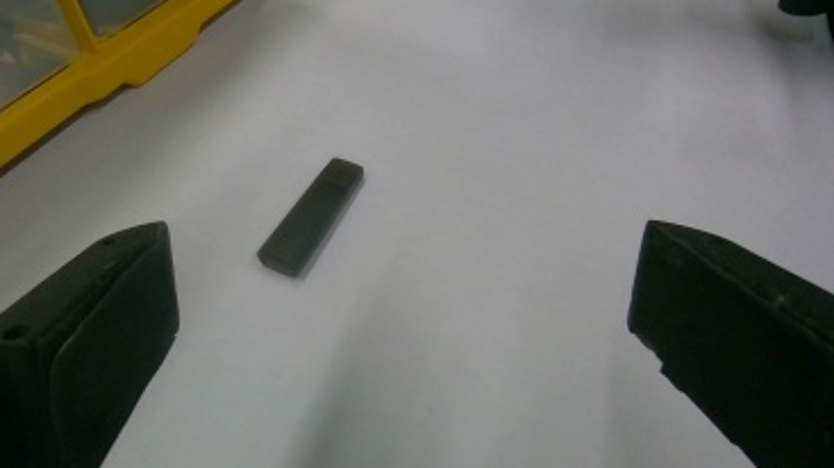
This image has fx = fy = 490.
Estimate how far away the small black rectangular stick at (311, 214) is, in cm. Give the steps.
Real size ≈ 1.8 cm
Edges: (296, 204), (330, 228)
Size in the image = √((330 - 296)² + (228 - 204)²) = 42 px
Distance = focal length · real size / size in the image = 490 · 1.8 / 42 = 21.0 cm
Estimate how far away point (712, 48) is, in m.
0.293
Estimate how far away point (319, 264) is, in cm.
19.6
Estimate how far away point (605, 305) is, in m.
0.183
